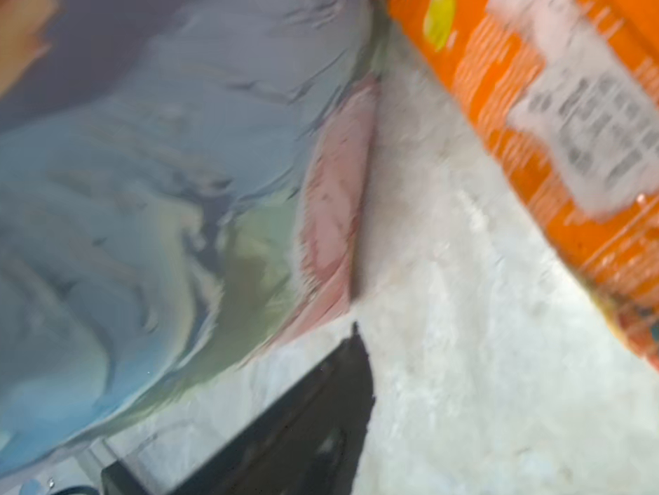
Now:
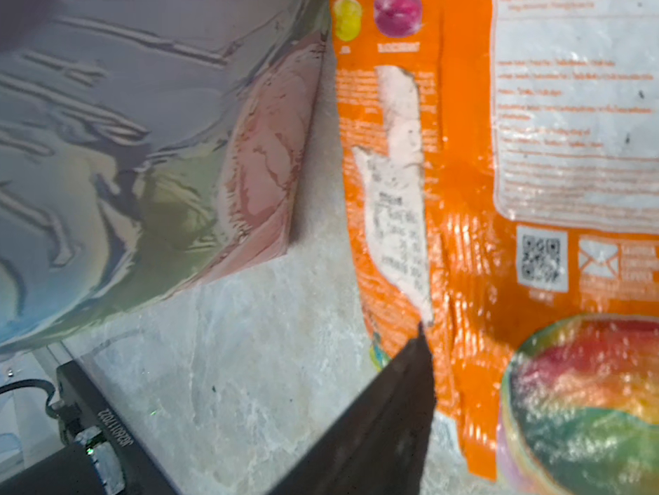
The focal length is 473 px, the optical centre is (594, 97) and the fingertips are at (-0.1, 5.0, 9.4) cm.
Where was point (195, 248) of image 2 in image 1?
[271, 307]
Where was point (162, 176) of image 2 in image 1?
[242, 228]
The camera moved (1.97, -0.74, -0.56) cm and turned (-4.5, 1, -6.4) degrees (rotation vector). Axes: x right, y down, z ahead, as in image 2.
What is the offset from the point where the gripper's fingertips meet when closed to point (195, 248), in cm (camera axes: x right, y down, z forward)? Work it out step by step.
In image 1: (271, 307)
Lens distortion: small
Without the rotation = (271, 307) rotated by (4.5, -1, 6.4) degrees = (249, 230)
Disparity in x = 249 - 195 = 54 px
Pixels from centre = 249 - 594 = -345 px
Depth = (focal length * move right - pixels from centre * move ahead) / disparity = (473 * 1.97 - (-345) * (-0.56)) / 54 = (931.81 - 193.2) / 54 = 738.61 / 54 = 13.7 cm
Right of the camera ~ -11.5 cm
Down from the camera ~ 4.1 cm
From the fingertips = (right, down, depth) - fingertips = (-11.5, 4.1, 13.7) - (-0.1, 5.0, 9.4) = (-11.4, -0.9, 4.3) cm
Would the fingertips close on that exact spot? no
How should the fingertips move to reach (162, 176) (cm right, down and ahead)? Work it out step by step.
In image 1: (242, 228)
Lens distortion: small
Without the rotation = (242, 228) rotated by (4.5, -1, 6.4) degrees = (224, 150)
Disparity in x = 224 - 162 = 62 px
Pixels from centre = 224 - 594 = -370 px
Depth = (focal length * move right - pixels from centre * move ahead) / disparity = (473 * 1.97 - (-370) * (-0.56)) / 62 = (931.81 - 207.2) / 62 = 724.61 / 62 = 11.7 cm
Right of the camera ~ -10.7 cm
Down from the camera ~ 1.8 cm
From the fingertips = (right, down, depth) - fingertips = (-10.7, 1.8, 11.7) - (-0.1, 5.0, 9.4) = (-10.6, -3.2, 2.3) cm
Would the fingertips close on that exact spot? no
